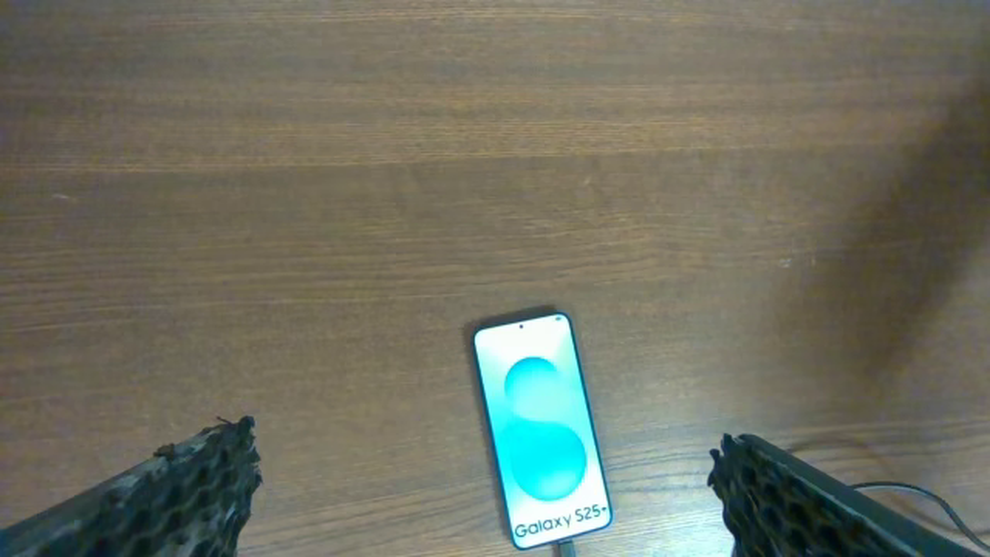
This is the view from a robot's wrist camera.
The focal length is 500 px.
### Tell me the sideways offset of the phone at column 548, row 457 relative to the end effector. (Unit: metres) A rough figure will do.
The left-right offset of the phone at column 548, row 457 with respect to the end effector is 0.04 m to the right.

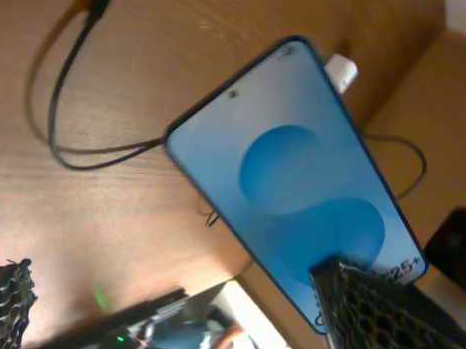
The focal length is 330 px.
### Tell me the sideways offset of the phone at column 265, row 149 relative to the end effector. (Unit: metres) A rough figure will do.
The left-right offset of the phone at column 265, row 149 with respect to the end effector is 0.04 m to the right.

